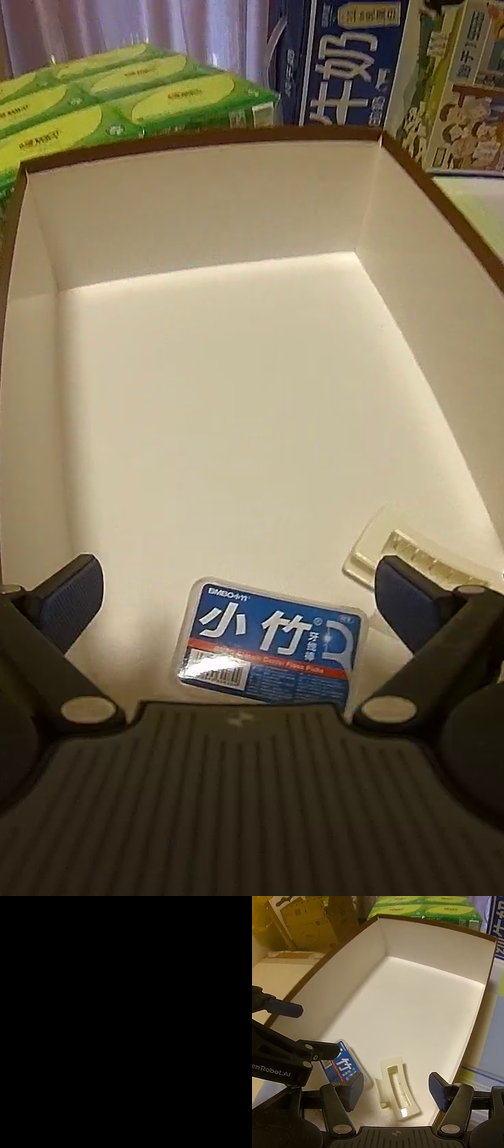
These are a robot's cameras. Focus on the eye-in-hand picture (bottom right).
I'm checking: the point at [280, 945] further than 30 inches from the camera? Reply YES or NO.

YES

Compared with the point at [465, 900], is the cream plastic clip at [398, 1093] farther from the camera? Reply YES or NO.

NO

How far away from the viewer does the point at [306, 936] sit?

1.026 meters

